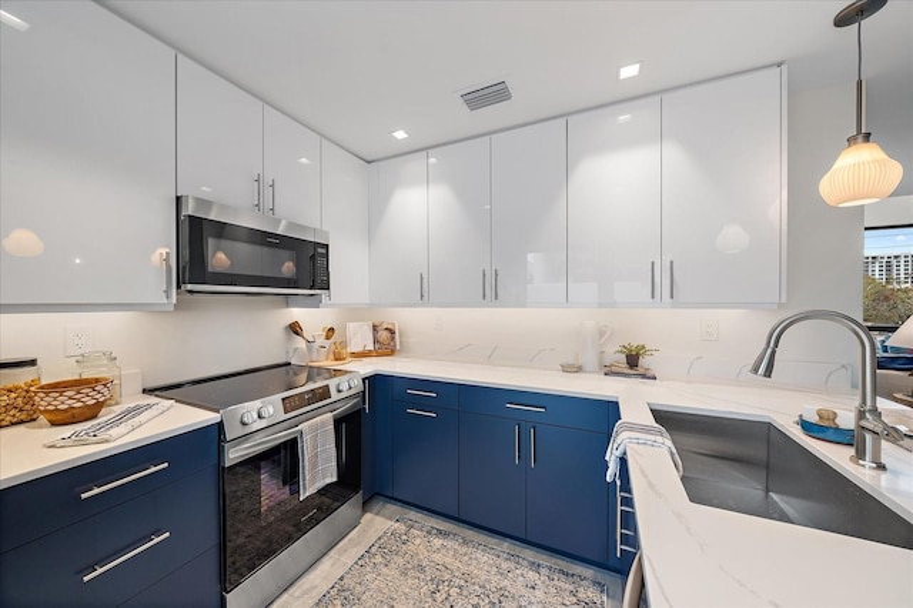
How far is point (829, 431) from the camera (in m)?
1.18
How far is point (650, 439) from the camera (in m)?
1.18
